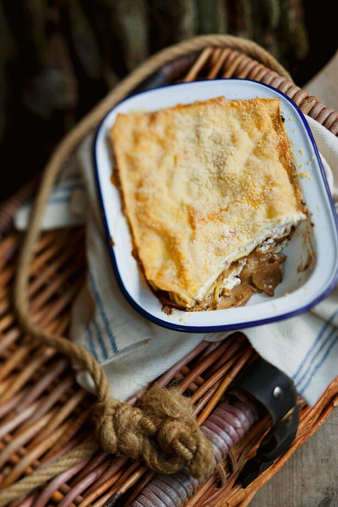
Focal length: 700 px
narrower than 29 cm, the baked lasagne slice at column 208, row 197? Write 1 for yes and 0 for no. 1
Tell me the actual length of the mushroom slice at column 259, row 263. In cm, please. 3.9 cm.
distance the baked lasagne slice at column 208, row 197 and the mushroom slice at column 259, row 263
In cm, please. 6.7 cm.
